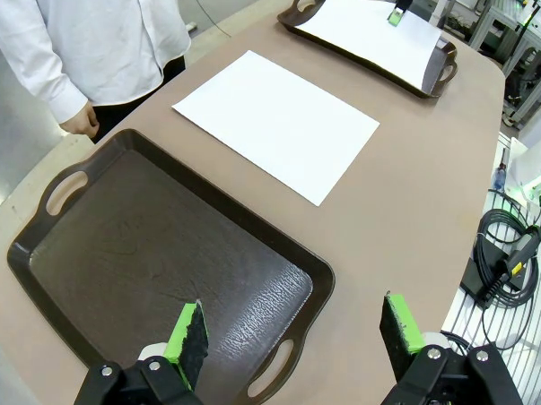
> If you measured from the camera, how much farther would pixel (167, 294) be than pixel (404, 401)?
It's 0.308 m farther away.
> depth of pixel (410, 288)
0.415 m from the camera.
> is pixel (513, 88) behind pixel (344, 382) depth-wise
yes
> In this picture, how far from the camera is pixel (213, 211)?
The camera is 0.434 m from pixel (213, 211).
